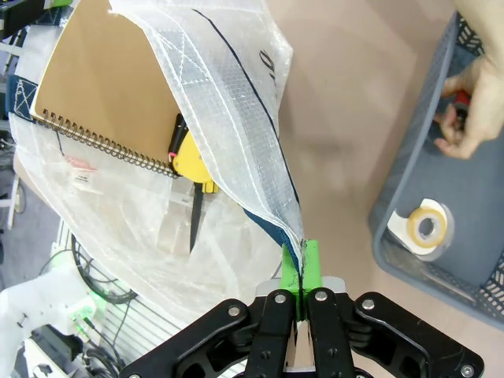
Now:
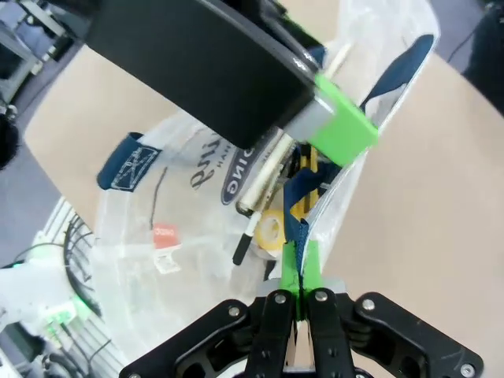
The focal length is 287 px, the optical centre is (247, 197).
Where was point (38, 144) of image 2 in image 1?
[24, 169]
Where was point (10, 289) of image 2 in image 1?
[30, 297]
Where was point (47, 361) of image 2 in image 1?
[85, 356]
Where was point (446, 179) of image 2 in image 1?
[389, 85]
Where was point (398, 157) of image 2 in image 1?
[322, 75]
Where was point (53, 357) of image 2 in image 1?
[90, 352]
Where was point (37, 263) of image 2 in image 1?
[54, 270]
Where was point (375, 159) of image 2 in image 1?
[295, 86]
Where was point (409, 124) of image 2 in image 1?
[329, 37]
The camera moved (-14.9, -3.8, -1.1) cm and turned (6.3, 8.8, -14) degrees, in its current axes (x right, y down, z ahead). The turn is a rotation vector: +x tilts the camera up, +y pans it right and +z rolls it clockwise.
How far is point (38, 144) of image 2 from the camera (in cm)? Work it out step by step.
Match in image 1: (24, 169)
Lens distortion: too large to triangulate
Estimated depth ≈ 46.0 cm
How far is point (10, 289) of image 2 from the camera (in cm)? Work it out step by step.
Match in image 1: (30, 297)
Lens distortion: too large to triangulate
Estimated depth ≈ 40.0 cm
